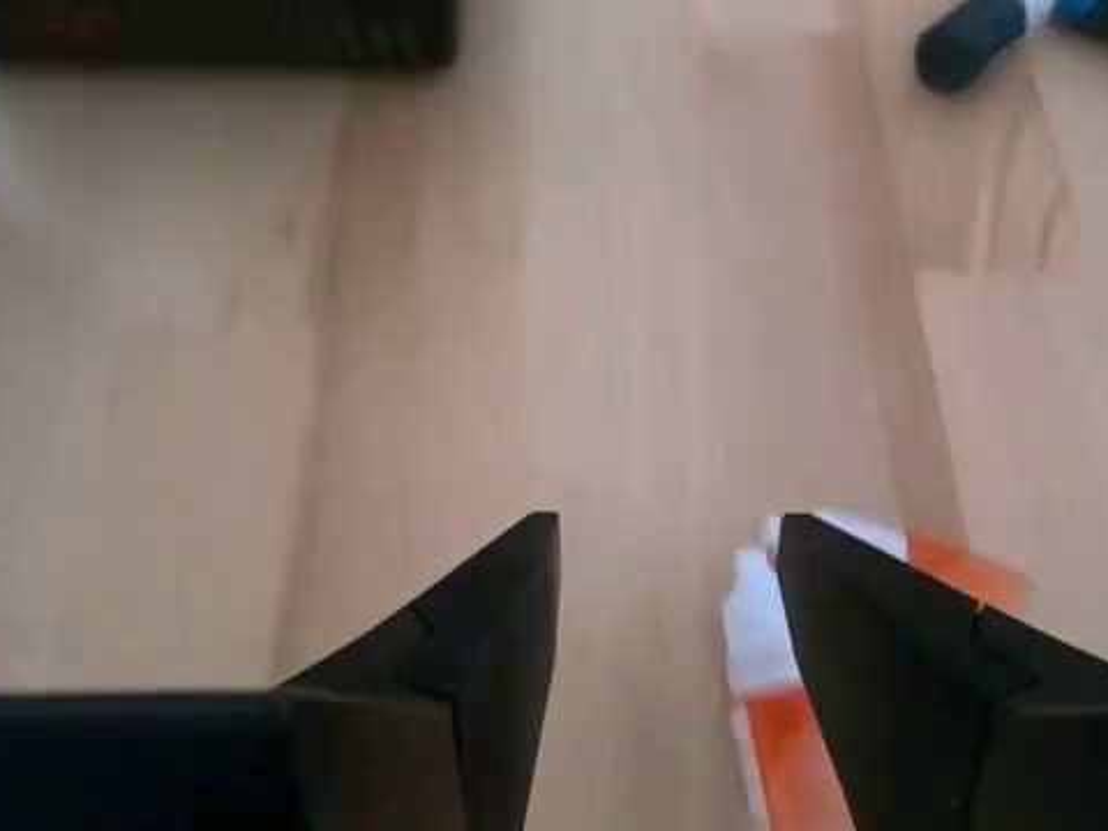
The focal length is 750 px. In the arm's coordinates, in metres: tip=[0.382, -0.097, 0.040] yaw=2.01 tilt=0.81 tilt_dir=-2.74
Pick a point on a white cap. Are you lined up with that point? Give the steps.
White cap: pixel (755, 631)
Spot straight below the gripper: (649, 617)
Offset right in the image ≈ 0.022 m
Offset up in the image ≈ -0.003 m
Image right, in the arm's axes = (cos(yaw), sin(yaw)) = (cos(2.01), sin(2.01)) = (-0.425, 0.905)
Image up, in the arm's axes = (-sin(yaw), cos(yaw)) = (-0.905, -0.425)
Move = offset right * image right + offset up * image up = 0.022 * (-0.425, 0.905) + (-0.003) * (-0.905, -0.425) = (-0.007, 0.021) m
Target = tip + move = (0.382, -0.097) + (-0.007, 0.021) = (0.375, -0.076) m
Distance to move = sqrt((-0.007)^2 + 0.021^2) = 0.022 m
Lined up (within 0.02 m)? 0.022 >= 0.02, so no
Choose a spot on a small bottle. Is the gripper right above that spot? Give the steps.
Small bottle: pixel (792, 765)
Spot straight below the gripper: (649, 617)
Offset right in the image ≈ 0.027 m
Offset up in the image ≈ -0.028 m
Image right, in the arm's axes = (cos(yaw), sin(yaw)) = (cos(2.01), sin(2.01)) = (-0.425, 0.905)
Image up, in the arm's axes = (-sin(yaw), cos(yaw)) = (-0.905, -0.425)
Move = offset right * image right + offset up * image up = 0.027 * (-0.425, 0.905) + (-0.028) * (-0.905, -0.425) = (0.014, 0.036) m
Target = tip + move = (0.382, -0.097) + (0.014, 0.036) = (0.396, -0.061) m
Distance to move = sqrt(0.014^2 + 0.036^2) = 0.039 m
Lined up (within 0.02 m)? 0.039 >= 0.02, so no
